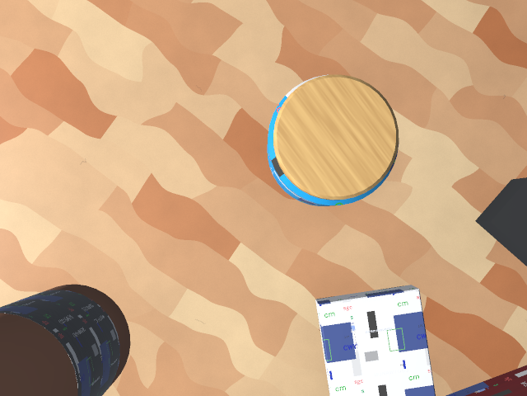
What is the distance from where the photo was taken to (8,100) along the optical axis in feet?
1.81

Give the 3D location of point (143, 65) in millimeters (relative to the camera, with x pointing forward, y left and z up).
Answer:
(552, 93, 102)

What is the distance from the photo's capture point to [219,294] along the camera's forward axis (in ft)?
1.80

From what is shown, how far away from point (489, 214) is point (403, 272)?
0.08 metres

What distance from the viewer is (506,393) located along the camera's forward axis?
50.7cm

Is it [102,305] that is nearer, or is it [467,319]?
[102,305]

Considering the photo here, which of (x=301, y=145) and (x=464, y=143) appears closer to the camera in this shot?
(x=301, y=145)

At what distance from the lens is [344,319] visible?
51.8 centimetres

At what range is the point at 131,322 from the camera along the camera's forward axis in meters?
0.55

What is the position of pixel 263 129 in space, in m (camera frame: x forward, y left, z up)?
(0.551, 0.000, 0.052)

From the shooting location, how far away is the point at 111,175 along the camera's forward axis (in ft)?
1.81

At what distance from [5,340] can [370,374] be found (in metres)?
0.27

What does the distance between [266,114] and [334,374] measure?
0.661 feet

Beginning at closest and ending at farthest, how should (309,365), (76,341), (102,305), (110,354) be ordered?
(76,341) < (110,354) < (102,305) < (309,365)

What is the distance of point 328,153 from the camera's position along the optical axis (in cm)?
44.2

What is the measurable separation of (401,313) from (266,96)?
0.19 m

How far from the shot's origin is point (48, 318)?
0.41m
